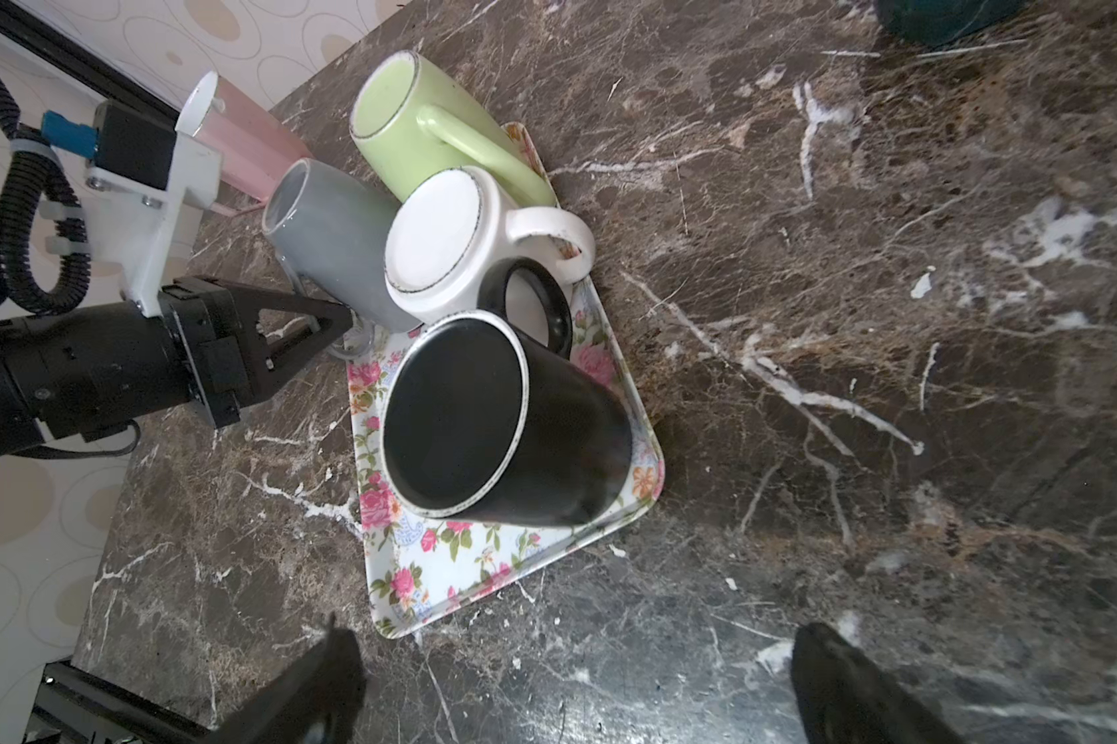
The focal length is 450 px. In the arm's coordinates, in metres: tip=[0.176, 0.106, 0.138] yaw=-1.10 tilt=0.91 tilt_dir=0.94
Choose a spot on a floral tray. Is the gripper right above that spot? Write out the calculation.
Floral tray: at (468, 558)
Where the gripper would land: (722, 597)
Offset right in the image ≈ -0.149 m
Offset up in the image ≈ 0.015 m
Image right, in the arm's axes = (cos(yaw), sin(yaw)) = (cos(-1.10), sin(-1.10)) = (0.454, -0.891)
Image up, in the arm's axes = (-sin(yaw), cos(yaw)) = (0.891, 0.454)
Move = offset right · image right + offset up · image up = -0.149 · (0.454, -0.891) + 0.015 · (0.891, 0.454) = (-0.054, 0.140) m
New position = tip + move = (0.176, 0.106) + (-0.054, 0.140) = (0.122, 0.246) m
Length of the move = √((-0.054)² + 0.140²) = 0.150 m
Lined up (within 0.02 m)? 0.150 ≥ 0.02, so no
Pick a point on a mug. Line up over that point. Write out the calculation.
Mug: at (329, 234)
Where the gripper would land: (722, 597)
Offset right in the image ≈ -0.199 m
Offset up in the image ≈ 0.194 m
Image right, in the arm's axes = (cos(yaw), sin(yaw)) = (cos(-1.10), sin(-1.10)) = (0.454, -0.891)
Image up, in the arm's axes = (-sin(yaw), cos(yaw)) = (0.891, 0.454)
Move = offset right · image right + offset up · image up = -0.199 · (0.454, -0.891) + 0.194 · (0.891, 0.454) = (0.083, 0.265) m
New position = tip + move = (0.176, 0.106) + (0.083, 0.265) = (0.259, 0.371) m
Length of the move = √(0.083² + 0.265²) = 0.278 m
Lined up already (within 0.02 m)? 0.278 ≥ 0.02, so no
